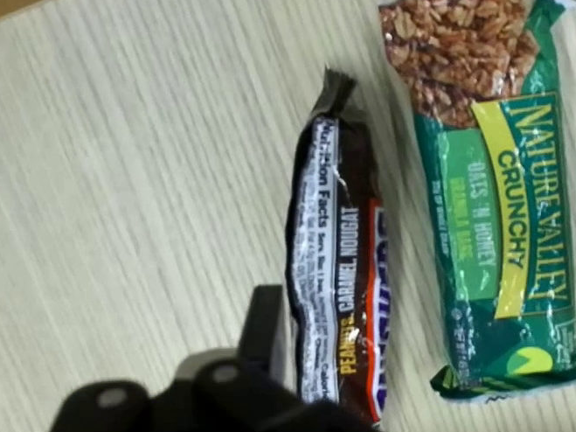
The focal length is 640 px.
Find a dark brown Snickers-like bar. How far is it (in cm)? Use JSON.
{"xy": [335, 269], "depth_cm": 20.2}
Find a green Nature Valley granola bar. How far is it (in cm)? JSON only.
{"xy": [503, 217], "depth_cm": 19.2}
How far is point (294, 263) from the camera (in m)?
0.200
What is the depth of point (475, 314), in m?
0.200
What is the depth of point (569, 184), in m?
0.211
